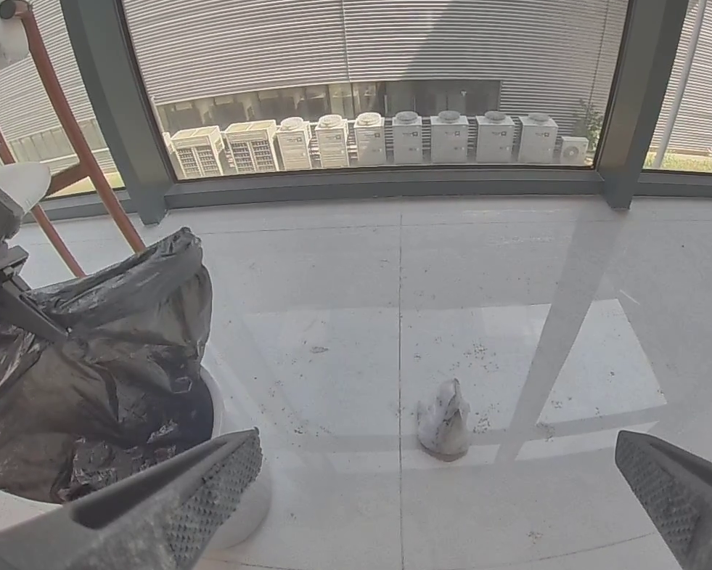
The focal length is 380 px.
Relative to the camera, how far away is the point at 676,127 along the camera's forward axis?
0.853 m

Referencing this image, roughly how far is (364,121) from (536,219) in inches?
22.56

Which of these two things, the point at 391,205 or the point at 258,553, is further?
the point at 391,205

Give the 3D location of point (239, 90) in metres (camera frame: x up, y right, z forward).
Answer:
(0.551, -0.360, 1.015)

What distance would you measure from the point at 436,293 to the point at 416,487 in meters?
0.417

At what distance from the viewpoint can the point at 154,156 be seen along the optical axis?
1.129 m

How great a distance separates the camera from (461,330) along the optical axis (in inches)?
29.46

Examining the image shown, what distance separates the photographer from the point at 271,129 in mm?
1090

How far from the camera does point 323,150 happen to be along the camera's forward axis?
3.666 ft

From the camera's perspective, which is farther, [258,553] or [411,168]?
[411,168]

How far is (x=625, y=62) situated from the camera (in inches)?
29.65

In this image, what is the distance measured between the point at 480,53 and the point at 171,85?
906 millimetres

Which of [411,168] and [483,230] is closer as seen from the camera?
[483,230]

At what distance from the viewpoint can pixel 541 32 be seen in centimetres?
78.8

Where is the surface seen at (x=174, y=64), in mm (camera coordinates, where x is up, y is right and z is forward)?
(622, -559, 972)

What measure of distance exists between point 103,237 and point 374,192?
91.4cm

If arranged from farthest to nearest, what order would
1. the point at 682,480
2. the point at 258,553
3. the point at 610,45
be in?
the point at 610,45 > the point at 258,553 > the point at 682,480

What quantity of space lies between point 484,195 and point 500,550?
91.3 cm

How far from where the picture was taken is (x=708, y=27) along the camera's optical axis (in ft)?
2.028

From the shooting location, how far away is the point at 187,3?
84.9cm

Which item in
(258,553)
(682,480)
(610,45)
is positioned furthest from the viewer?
(610,45)

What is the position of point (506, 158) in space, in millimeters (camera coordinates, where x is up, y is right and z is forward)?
(392, 458, 1054)

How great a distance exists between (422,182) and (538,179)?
14.02 inches
